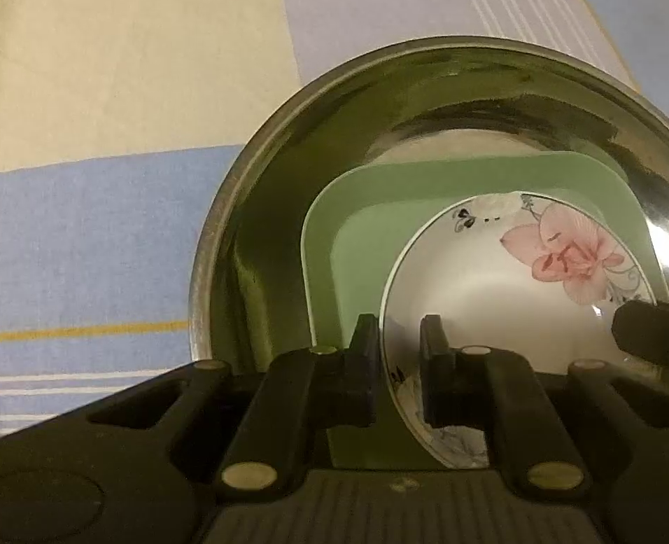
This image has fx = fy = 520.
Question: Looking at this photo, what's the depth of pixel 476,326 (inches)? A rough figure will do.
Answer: 7 inches

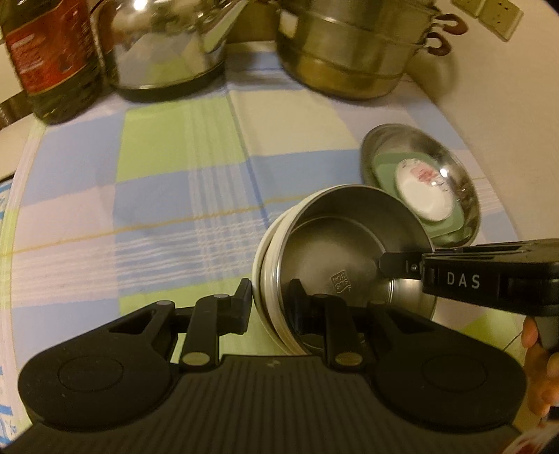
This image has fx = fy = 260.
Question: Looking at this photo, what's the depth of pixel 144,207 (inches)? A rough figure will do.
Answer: 11 inches

